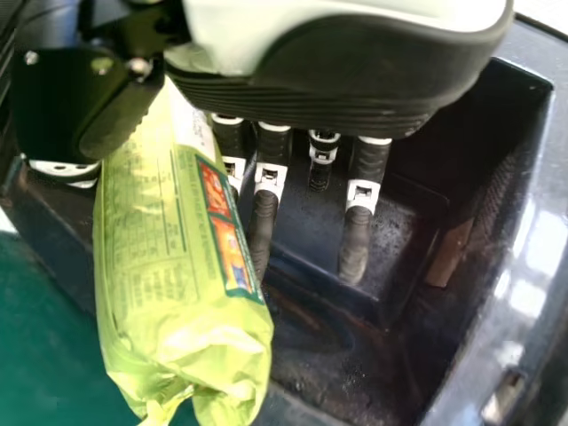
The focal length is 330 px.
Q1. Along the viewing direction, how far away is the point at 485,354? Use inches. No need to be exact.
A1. 3 in.

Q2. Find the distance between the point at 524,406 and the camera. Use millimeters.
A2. 70 mm.

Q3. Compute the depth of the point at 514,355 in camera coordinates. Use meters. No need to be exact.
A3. 0.08 m.

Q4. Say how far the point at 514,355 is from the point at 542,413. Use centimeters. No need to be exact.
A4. 2 cm.

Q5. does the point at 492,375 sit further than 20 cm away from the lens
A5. Nope.

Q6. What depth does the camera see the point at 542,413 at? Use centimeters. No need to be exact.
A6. 6 cm.

